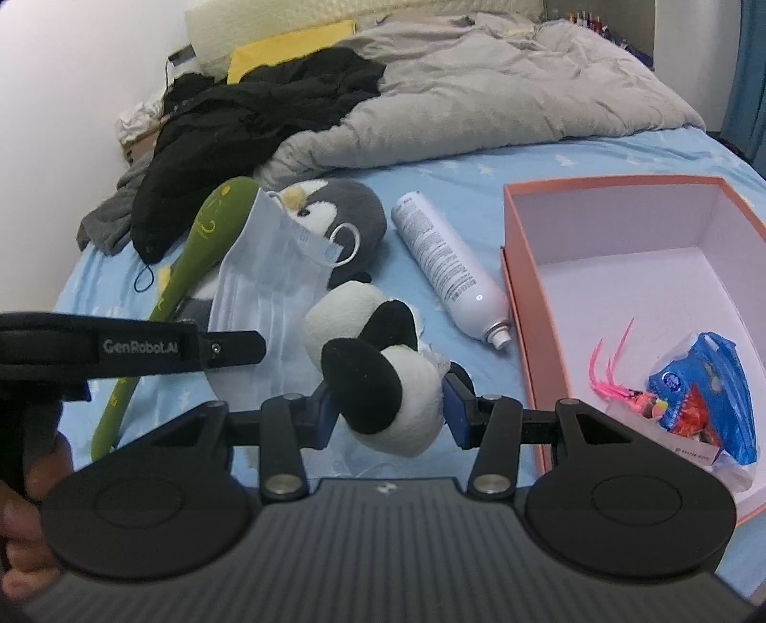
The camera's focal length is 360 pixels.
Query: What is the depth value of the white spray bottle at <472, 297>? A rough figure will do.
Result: 34 centimeters
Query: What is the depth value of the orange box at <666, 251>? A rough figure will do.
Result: 36 centimeters
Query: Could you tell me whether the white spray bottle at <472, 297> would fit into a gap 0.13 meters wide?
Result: Yep
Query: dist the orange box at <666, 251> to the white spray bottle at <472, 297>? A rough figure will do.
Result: 29 centimeters
